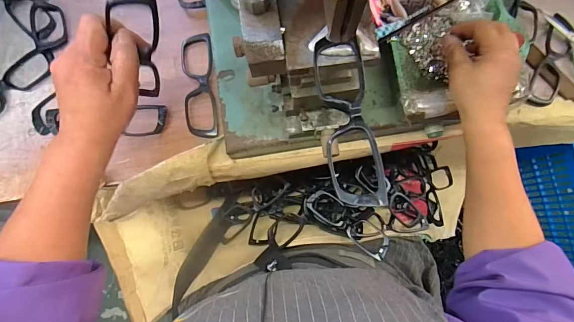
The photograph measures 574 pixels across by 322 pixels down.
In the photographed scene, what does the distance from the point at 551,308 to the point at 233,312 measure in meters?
0.273

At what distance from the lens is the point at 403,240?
0.569m

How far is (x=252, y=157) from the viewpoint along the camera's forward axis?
0.455 meters

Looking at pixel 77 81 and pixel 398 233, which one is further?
pixel 398 233

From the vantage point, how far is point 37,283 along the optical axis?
0.300 metres

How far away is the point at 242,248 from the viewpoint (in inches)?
21.79

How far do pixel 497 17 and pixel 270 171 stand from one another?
1.111 ft

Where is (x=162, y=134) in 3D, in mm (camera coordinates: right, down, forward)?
(-160, -34, 469)

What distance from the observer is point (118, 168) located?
46.2cm

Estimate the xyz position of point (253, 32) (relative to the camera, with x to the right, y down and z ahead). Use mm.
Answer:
(-26, -102, 283)

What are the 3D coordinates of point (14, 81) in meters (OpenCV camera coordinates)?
(-0.348, -0.102, 0.479)

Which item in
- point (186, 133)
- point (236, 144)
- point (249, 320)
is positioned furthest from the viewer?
point (186, 133)

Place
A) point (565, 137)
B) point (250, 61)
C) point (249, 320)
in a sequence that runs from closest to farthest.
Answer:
point (249, 320)
point (250, 61)
point (565, 137)

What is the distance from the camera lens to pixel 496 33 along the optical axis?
345mm

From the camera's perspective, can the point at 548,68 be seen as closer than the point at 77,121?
No

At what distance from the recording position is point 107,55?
30.9 centimetres

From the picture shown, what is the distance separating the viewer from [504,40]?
1.149ft

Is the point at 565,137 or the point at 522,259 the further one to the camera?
the point at 565,137

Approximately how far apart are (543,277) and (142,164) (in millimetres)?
451

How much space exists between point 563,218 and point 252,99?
903mm

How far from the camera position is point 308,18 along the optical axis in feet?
0.960

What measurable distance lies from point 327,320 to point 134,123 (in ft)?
1.154
